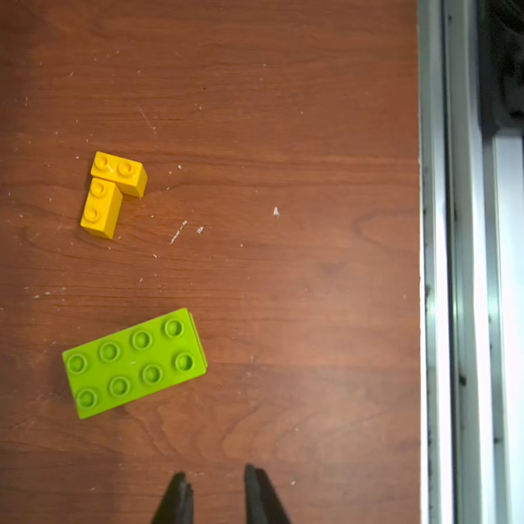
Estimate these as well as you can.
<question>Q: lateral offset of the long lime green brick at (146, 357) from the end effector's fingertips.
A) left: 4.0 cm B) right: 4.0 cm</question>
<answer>A</answer>
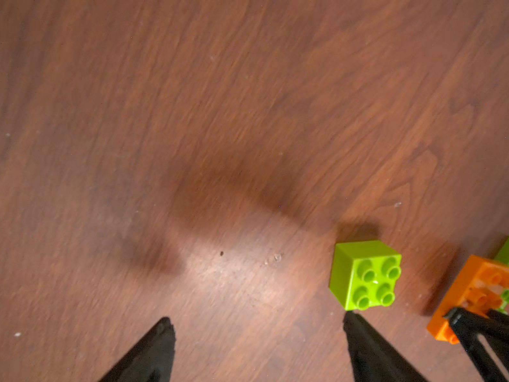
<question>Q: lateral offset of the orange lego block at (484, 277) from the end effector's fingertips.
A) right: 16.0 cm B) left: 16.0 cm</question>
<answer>A</answer>
